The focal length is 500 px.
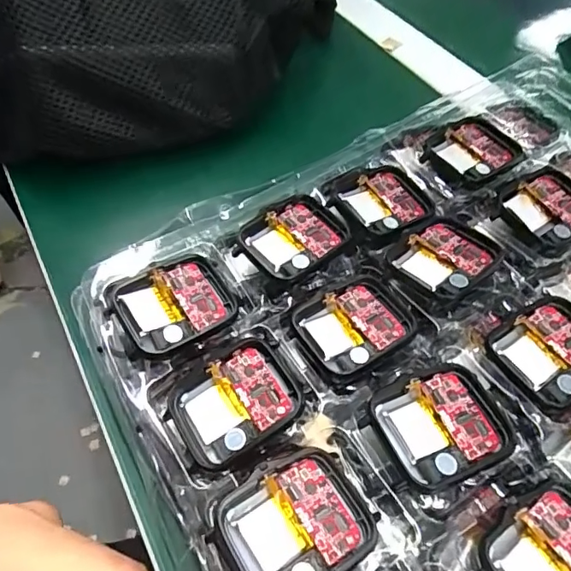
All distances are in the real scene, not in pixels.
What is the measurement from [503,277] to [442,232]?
0.033 metres

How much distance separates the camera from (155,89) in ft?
0.967

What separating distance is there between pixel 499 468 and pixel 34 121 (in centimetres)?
30.1

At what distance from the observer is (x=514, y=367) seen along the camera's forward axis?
191 millimetres

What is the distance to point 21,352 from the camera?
3.339 ft

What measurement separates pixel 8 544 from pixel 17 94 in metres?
0.246

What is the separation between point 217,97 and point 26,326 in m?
0.905

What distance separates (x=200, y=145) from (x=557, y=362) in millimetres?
249

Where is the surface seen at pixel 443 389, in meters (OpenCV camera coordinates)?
(0.056, 0.037, 0.180)

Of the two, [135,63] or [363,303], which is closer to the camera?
[363,303]

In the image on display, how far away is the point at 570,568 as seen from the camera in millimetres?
152

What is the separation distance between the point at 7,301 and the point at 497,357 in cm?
111.3

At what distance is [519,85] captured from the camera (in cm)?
28.4

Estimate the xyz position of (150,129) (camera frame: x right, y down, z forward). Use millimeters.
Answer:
(-83, -96, 310)

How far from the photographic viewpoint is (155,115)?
303mm

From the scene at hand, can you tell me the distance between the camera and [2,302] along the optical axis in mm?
1074

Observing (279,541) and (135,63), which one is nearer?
(279,541)

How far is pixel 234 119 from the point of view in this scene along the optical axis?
0.334 m

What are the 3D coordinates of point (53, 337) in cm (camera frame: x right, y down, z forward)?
(-47.7, 10.6, 103.3)

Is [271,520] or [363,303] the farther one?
[363,303]

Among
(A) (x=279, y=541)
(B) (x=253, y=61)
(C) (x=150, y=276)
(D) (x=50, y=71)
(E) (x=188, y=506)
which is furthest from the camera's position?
(B) (x=253, y=61)

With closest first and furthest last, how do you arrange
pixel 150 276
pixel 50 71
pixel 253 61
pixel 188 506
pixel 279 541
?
pixel 279 541 < pixel 188 506 < pixel 150 276 < pixel 50 71 < pixel 253 61

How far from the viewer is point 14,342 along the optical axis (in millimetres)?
1032
